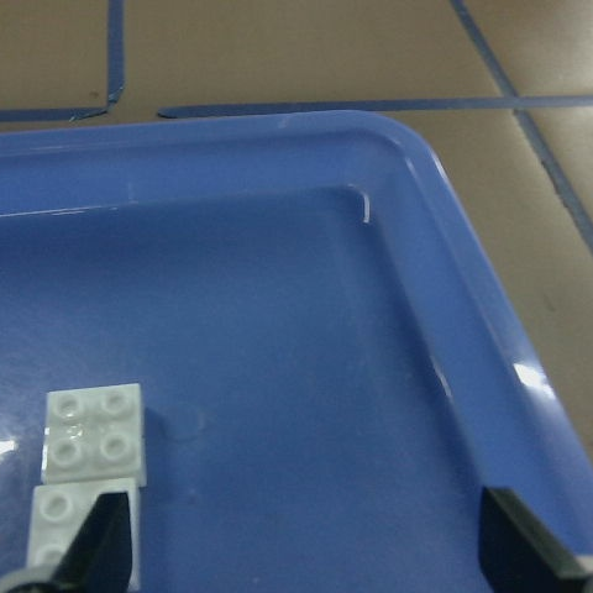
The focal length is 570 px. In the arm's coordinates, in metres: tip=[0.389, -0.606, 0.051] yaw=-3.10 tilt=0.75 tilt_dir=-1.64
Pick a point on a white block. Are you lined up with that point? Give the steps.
White block: at (93, 441)
Spot straight below the gripper: (280, 547)
Gap right in the image ≈ -0.066 m
Gap up in the image ≈ 0.029 m
Image right, in the arm's axes = (cos(yaw), sin(yaw)) = (cos(-3.10), sin(-3.10)) = (-0.999, -0.042)
Image up, in the arm's axes = (-sin(yaw), cos(yaw)) = (0.042, -0.999)
Move = gap right × image right + gap up × image up = -0.066 × (-0.999, -0.042) + 0.029 × (0.042, -0.999) = (0.067, -0.026) m
Goal = tip + move = (0.389, -0.606) + (0.067, -0.026) = (0.456, -0.632) m
Distance to move = √(0.067² + (-0.026)²) = 0.072 m
Lined up (within 0.02 m)? 0.072 ≥ 0.02, so no
